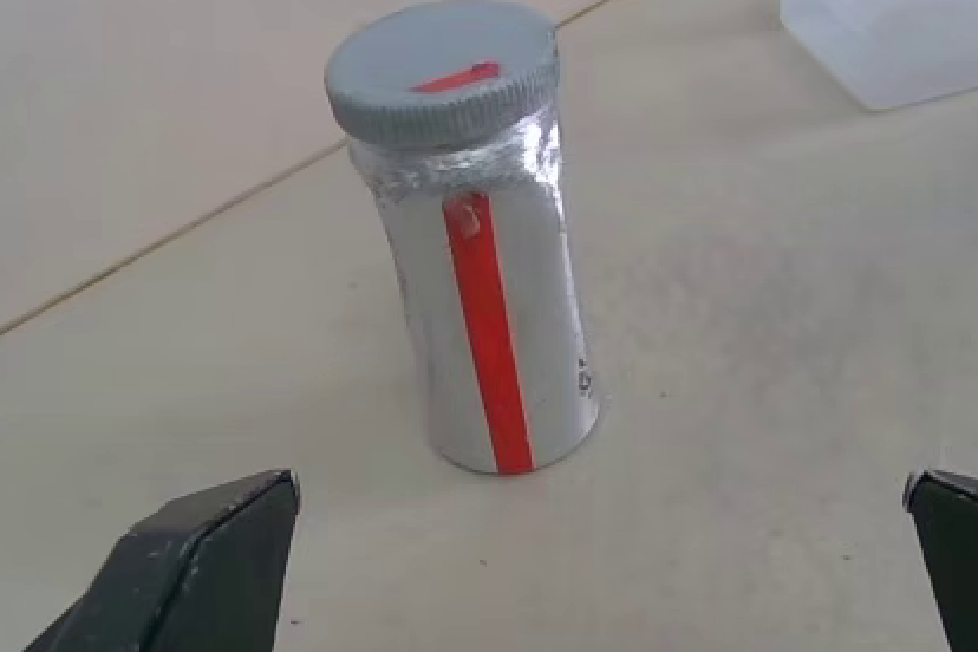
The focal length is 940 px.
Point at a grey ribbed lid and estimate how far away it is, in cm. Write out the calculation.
Location: (487, 55)
Edge pixels: (327, 89), (556, 61)
Apparent size = √((556 − 327)² + (89 − 61)²) = 231 px
Physical size ≈ 4.6 cm
Depth = focal length × physical size / apparent size = 940 × 4.6 / 231 = 18.7 cm
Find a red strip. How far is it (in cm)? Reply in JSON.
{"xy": [466, 216], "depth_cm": 19.7}
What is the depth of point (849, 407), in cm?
24.3
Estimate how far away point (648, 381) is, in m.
0.261
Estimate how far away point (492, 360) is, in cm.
22.2
